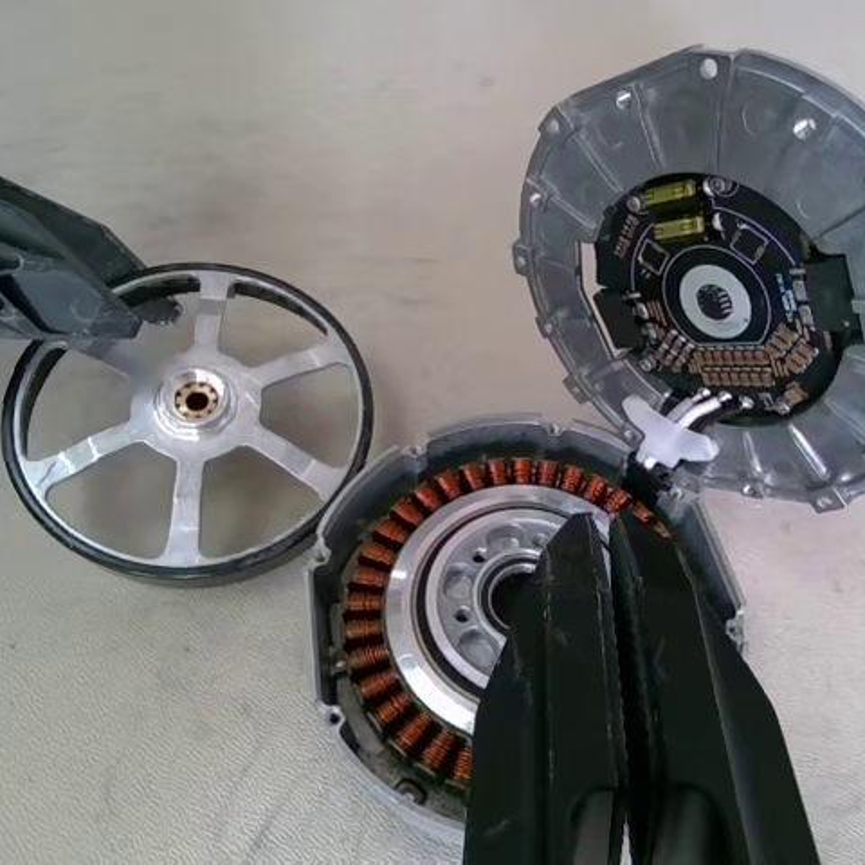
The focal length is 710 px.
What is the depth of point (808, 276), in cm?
12.0
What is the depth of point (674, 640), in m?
0.072
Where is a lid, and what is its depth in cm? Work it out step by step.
Position in the image: (772, 305)
Edges: (650, 64), (849, 500)
Apparent size = sqrt((849 - 650)^2 + (500 - 64)^2) = 479 px
Physical size ≈ 8.7 cm
Depth = focal length * physical size / apparent size = 710 * 8.7 / 479 = 12.9 cm
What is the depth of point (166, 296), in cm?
18.8
